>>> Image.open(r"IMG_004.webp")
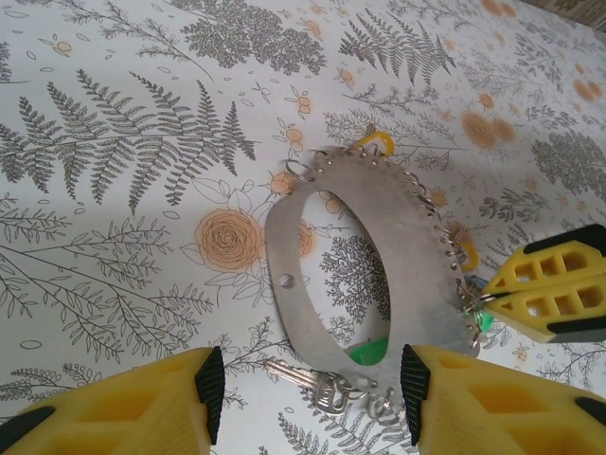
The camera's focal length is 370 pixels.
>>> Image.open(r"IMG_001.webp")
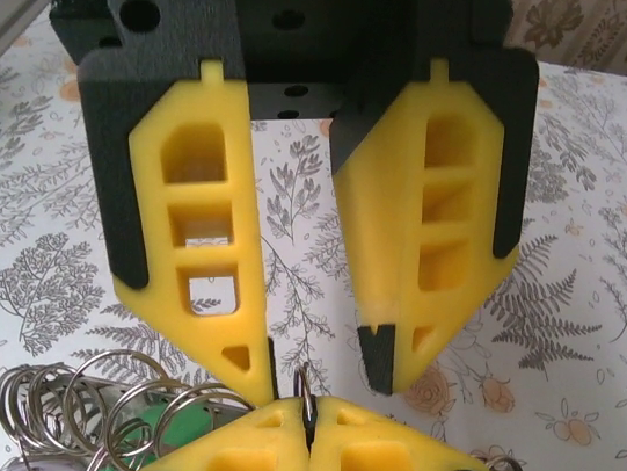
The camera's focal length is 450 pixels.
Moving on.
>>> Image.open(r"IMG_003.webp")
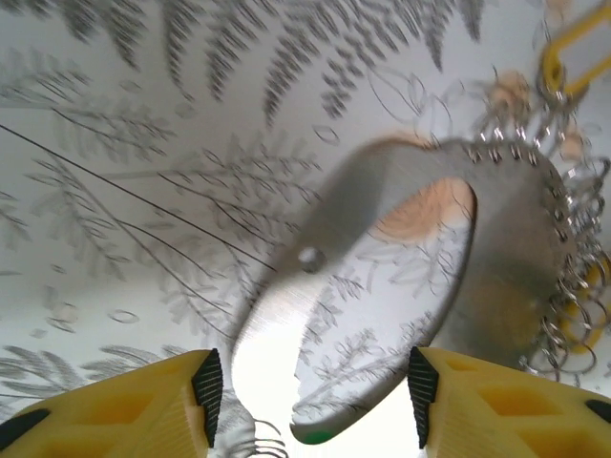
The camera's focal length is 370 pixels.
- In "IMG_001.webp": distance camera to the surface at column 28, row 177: 282 millimetres
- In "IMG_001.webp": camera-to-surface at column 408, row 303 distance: 89 millimetres
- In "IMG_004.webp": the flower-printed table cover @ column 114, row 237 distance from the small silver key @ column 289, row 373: 120 millimetres
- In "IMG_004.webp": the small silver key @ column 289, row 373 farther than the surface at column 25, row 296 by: 34 millimetres
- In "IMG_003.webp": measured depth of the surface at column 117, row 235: 116 millimetres
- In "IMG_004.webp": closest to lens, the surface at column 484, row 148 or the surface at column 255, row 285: the surface at column 255, row 285
